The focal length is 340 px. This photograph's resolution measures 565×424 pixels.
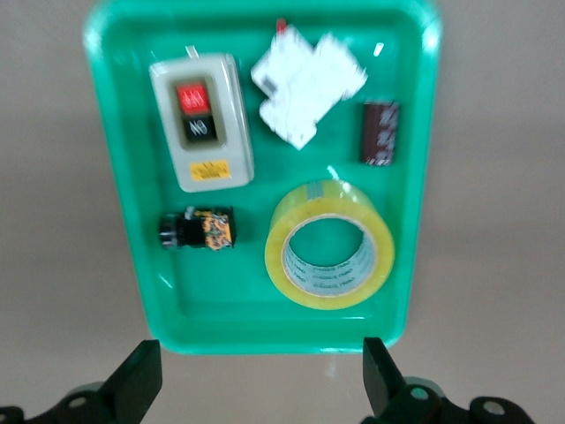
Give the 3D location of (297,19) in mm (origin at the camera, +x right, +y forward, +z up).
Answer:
(10, 257, 148)

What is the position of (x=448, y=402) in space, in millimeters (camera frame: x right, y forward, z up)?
(50, 104, -57)

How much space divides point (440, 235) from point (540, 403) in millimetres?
279

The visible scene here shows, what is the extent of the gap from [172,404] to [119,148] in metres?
0.337

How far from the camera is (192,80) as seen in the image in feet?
0.784

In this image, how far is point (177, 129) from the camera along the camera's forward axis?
0.251 meters

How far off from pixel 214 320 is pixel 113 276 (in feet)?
0.385

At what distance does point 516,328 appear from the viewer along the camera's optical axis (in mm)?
377

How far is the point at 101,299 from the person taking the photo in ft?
1.233

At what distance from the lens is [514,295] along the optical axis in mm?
361

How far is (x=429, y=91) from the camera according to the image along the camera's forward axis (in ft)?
0.860

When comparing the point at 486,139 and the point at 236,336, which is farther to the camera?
the point at 236,336

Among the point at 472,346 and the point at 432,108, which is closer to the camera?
the point at 432,108

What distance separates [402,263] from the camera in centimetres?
31.9

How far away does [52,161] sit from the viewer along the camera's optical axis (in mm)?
316

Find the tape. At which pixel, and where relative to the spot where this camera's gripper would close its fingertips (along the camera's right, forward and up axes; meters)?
(328,197), offset (0.045, 0.108, 0.077)

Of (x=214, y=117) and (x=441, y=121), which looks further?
(x=441, y=121)

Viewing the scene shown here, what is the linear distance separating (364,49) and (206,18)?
0.409 ft
